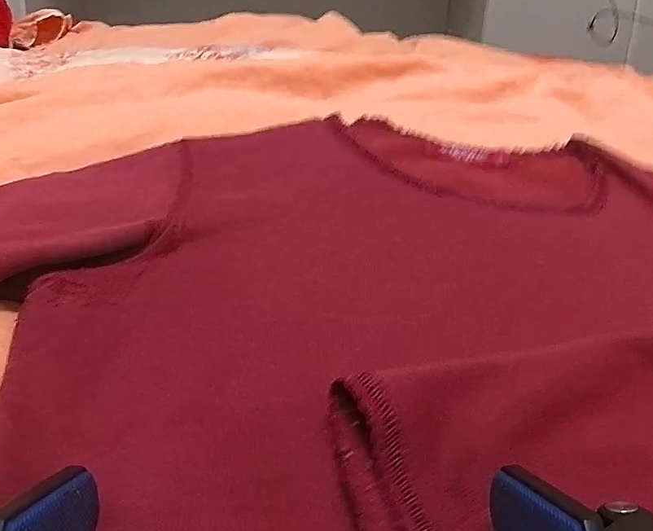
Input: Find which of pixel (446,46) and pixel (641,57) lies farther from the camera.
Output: Pixel (641,57).
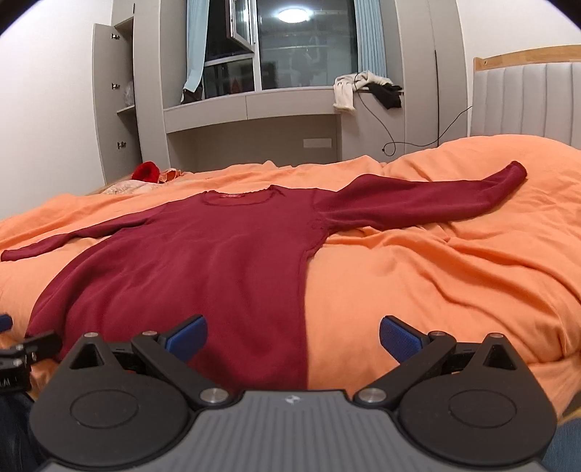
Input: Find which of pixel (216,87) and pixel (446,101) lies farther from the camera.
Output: Pixel (216,87).
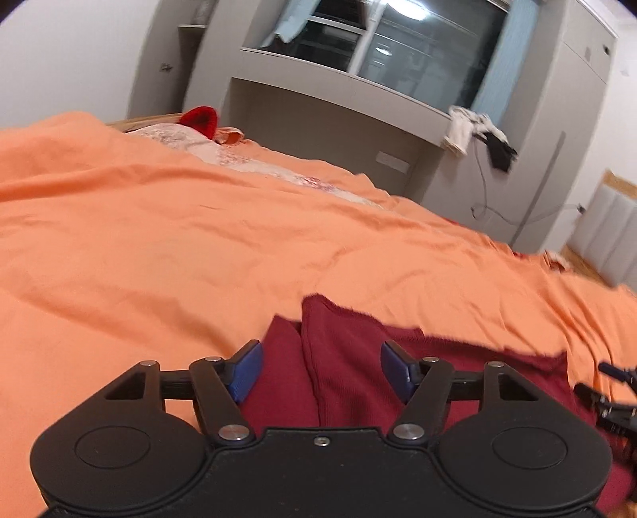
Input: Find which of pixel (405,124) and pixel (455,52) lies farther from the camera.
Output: Pixel (455,52).
